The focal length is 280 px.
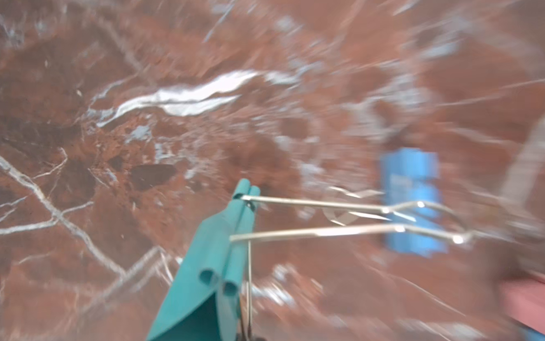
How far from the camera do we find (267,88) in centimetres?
17.4

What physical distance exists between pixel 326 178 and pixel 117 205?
124 millimetres

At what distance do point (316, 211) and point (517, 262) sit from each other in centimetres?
11.7

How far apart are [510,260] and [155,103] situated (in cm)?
22.4

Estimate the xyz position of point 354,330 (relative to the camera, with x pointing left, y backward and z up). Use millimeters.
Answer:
(-45, -154, -85)

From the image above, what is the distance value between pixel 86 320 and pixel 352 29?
22.7 centimetres

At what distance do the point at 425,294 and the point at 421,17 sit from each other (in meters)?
0.157

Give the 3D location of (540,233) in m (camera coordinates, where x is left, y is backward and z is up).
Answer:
(-0.152, -0.172, -0.035)

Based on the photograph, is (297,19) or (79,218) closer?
(79,218)

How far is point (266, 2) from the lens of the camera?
0.603 ft

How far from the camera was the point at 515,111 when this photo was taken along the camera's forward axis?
0.602 feet

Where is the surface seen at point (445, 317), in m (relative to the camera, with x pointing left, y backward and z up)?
(-0.096, -0.159, -0.078)

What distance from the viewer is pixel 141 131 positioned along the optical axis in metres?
0.164

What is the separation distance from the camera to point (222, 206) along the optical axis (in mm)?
160

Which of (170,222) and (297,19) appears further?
(297,19)

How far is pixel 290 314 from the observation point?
15.2cm

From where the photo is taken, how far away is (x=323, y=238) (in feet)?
0.529

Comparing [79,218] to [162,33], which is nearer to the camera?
[79,218]

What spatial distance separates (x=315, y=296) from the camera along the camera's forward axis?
0.155 m

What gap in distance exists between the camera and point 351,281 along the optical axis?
15.8 cm

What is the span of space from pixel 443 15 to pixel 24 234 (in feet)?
0.928
